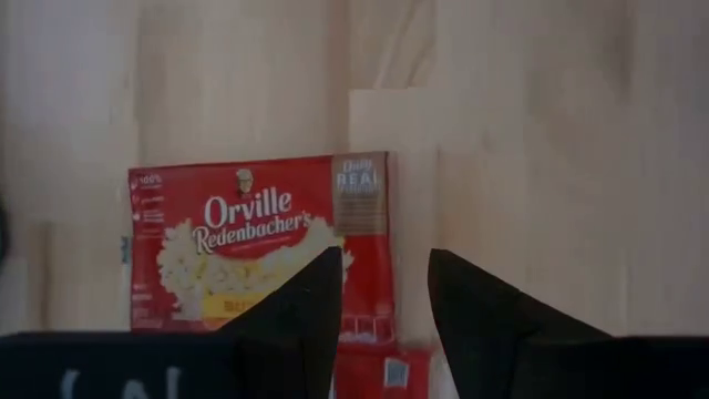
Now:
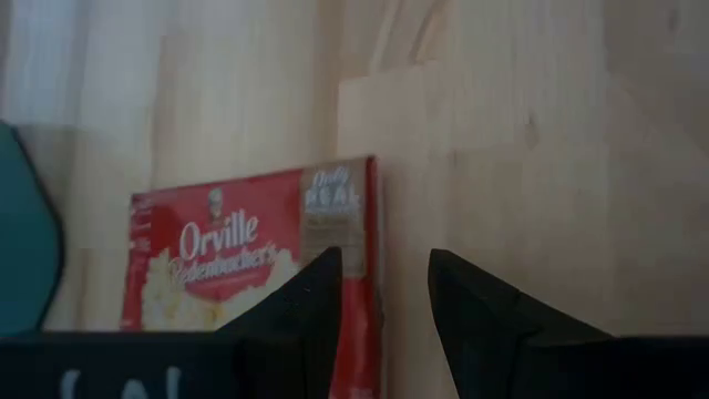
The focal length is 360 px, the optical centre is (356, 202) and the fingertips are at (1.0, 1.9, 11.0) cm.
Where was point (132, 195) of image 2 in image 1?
[129, 170]
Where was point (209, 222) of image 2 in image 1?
[238, 196]
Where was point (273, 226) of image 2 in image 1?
[307, 200]
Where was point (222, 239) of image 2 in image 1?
[252, 210]
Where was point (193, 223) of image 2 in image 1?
[218, 197]
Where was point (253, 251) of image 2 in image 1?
[286, 218]
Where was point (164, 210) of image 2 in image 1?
[180, 185]
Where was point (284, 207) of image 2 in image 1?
[317, 185]
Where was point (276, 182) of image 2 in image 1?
[308, 165]
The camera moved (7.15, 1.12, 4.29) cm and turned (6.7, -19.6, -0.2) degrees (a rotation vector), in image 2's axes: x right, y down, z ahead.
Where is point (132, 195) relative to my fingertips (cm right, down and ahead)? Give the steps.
Match in image 1: (129, 170)
Lens distortion: small
Corrected for the turn = (129, 170) rotated by (-6.7, 19.6, 0.2) degrees = (276, 214)
Shift in x = 276 - 132 = 144 px
Pixels from centre = 276 - 356 = -80 px
Depth = (focal length · move right - pixels from centre · move ahead) / shift = (360 · 7.15 - (-80) · 4.29) / 144 = (2574 - (-343.2)) / 144 = 2917.2 / 144 = 20.3 cm
Right of the camera = (x - centre x) · depth / focal length = (132 - 356) · 20.3 / 360 = -12.6 cm
Down from the camera = (y - centre y) · depth / focal length = (195 - 202) · 20.3 / 360 = -0.4 cm
From the fingertips = (right, down, depth) - fingertips = (-12.6, -0.4, 20.3) - (1.0, 1.9, 11.0) = (-13.6, -2.3, 9.3) cm
Between the fingers? no
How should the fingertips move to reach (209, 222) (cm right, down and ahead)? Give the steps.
Match in image 1: (238, 196)
Lens distortion: small
Corrected for the turn = (238, 196) rotated by (-6.7, 19.6, 0.2) degrees = (365, 238)
Shift in x = 365 - 209 = 156 px
Pixels from centre = 365 - 356 = 9 px
Depth = (focal length · move right - pixels from centre · move ahead) / shift = (360 · 7.15 - 9 · 4.29) / 156 = (2574 - 38.61) / 156 = 2535.39 / 156 = 16.3 cm
Right of the camera = (x - centre x) · depth / focal length = (209 - 356) · 16.3 / 360 = -6.7 cm
Down from the camera = (y - centre y) · depth / focal length = (222 - 202) · 16.3 / 360 = 0.9 cm
From the fingertips = (right, down, depth) - fingertips = (-6.7, 0.9, 16.3) - (1.0, 1.9, 11.0) = (-7.7, -1.0, 5.3) cm
Between the fingers? no
